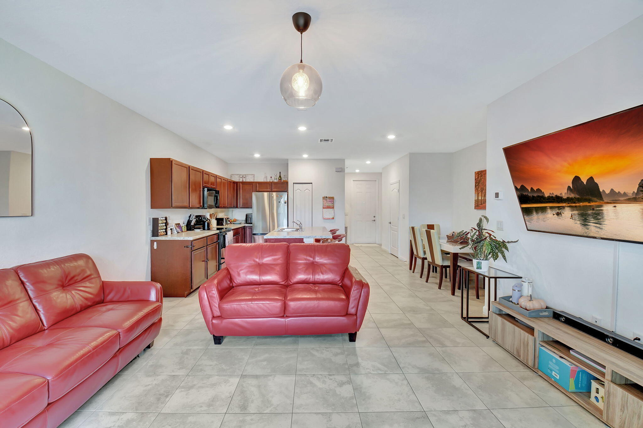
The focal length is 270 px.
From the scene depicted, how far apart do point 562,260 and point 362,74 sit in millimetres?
2490

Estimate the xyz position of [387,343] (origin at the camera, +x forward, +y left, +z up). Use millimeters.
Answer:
(2725, -663, -1303)

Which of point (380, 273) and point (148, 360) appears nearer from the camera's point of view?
point (148, 360)

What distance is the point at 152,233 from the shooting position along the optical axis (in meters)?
4.07

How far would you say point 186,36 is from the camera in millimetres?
2031

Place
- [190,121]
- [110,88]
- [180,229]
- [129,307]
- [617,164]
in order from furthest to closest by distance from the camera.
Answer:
[180,229], [190,121], [110,88], [129,307], [617,164]

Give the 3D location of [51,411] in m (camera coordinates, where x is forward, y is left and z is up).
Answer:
(1.49, 1.49, -1.09)

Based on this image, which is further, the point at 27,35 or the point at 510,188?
the point at 510,188

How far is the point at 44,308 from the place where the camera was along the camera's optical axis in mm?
2037

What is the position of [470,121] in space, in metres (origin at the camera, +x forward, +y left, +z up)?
(3.99, -2.20, 1.37)

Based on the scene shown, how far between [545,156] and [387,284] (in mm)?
3136

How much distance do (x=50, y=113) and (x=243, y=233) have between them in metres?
4.77

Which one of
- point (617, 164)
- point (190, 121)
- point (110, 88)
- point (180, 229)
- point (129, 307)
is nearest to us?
point (617, 164)

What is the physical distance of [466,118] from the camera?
3869 millimetres

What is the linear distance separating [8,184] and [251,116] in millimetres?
2514

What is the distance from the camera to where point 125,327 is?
2064mm

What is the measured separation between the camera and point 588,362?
6.06ft

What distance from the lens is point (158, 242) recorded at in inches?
159

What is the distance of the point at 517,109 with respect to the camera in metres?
2.90

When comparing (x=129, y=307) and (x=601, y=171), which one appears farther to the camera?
(x=129, y=307)

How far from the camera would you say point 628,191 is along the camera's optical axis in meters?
1.75

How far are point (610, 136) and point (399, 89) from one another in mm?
1785

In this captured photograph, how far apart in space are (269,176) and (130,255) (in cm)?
458
